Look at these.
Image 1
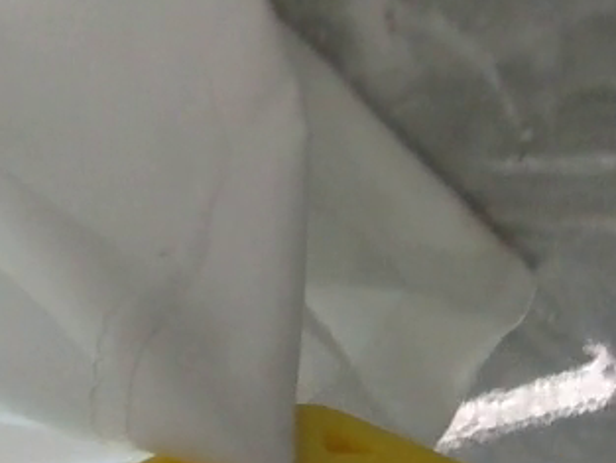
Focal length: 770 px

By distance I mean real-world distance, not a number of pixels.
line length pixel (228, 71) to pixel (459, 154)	2in
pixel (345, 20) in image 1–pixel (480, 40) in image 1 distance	1in
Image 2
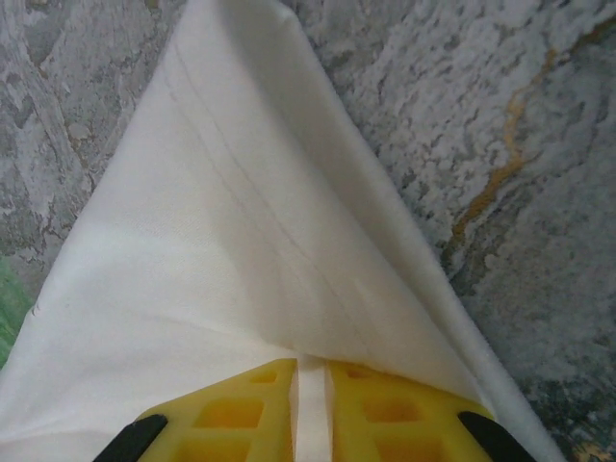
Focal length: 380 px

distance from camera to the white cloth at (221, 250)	4in
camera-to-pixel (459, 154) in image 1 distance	6in
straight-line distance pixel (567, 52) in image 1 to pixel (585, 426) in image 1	3in
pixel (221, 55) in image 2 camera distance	3in
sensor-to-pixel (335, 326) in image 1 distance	7in
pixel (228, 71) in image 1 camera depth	6in
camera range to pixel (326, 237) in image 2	3in
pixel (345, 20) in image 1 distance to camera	6in
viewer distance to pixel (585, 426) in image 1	6in
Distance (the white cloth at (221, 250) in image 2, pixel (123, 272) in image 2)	2in
